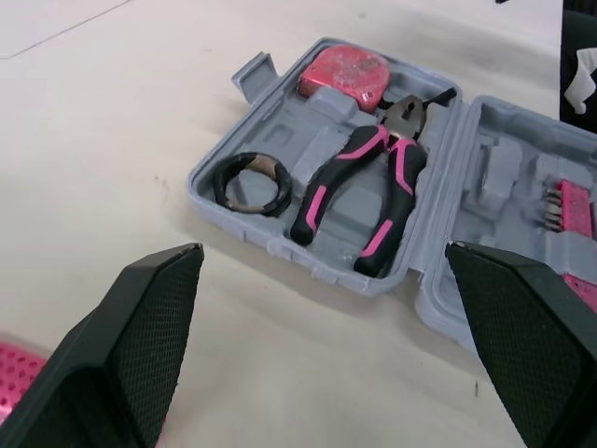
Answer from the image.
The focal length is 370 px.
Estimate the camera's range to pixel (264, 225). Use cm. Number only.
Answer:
18.4
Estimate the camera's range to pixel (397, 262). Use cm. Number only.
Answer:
17.8
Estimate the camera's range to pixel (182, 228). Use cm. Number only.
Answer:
19.5
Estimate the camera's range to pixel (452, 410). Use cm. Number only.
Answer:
15.3
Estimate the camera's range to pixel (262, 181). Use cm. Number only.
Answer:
20.8
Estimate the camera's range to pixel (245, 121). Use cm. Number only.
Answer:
22.4
